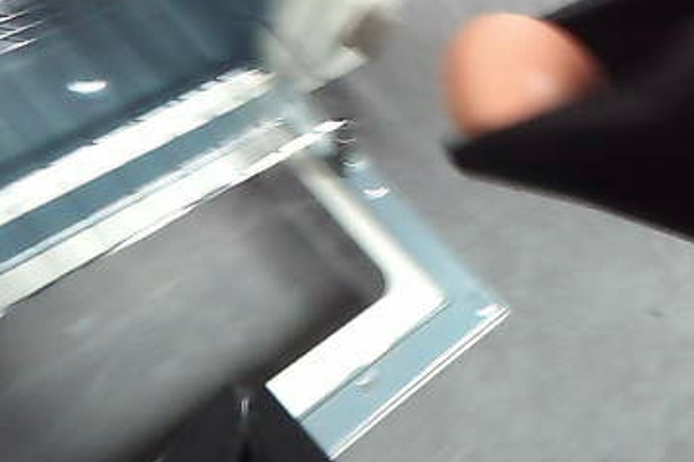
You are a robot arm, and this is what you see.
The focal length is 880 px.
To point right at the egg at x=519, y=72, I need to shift 7.4 centimetres right and 1.8 centimetres up.
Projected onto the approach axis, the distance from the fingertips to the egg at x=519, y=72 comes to 13.5 centimetres.
